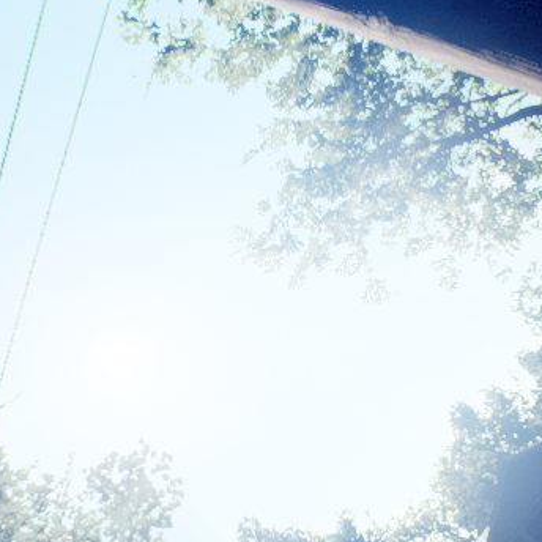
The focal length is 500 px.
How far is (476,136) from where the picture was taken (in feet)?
63.7

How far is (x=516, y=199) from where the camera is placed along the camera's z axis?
16892mm

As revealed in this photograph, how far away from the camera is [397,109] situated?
50.6ft

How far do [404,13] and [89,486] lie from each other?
20964mm

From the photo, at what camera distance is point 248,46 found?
18.0m

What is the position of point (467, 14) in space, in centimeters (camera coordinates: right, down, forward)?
(49, -62, 133)

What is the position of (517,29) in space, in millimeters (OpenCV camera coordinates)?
(574, -544, 1235)

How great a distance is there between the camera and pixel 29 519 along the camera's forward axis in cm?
1197

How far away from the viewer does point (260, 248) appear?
23.1m

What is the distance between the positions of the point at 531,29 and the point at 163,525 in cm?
2239

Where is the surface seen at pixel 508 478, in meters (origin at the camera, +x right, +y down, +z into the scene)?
(10.93, 9.60, 21.59)

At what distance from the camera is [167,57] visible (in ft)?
56.7

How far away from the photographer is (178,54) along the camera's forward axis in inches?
644

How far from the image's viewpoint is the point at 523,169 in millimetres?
16468
